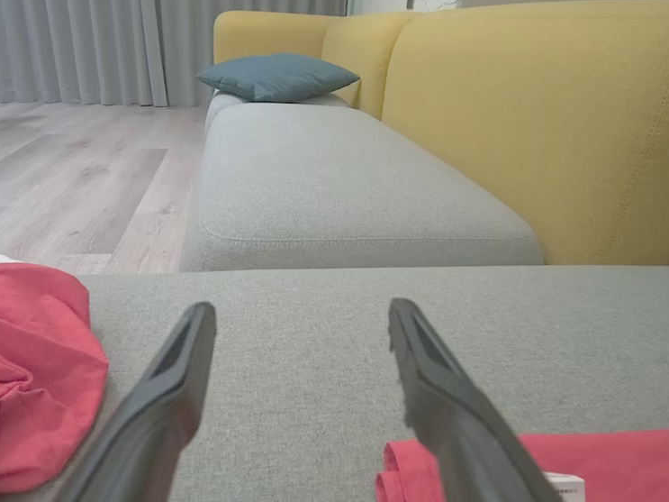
Which is the far one, the yellow backrest at (606,112) or the spot at pixel (19,85)?
Answer: the spot at pixel (19,85)
Where along the depth axis is the spot at pixel (429,252), counting from the camera? Say it as you would aloud.
Answer: sixty-six centimetres
Tell me if the spot at pixel (5,94) is nearer to the camera than 200 centimetres. Answer yes or no.
Answer: no
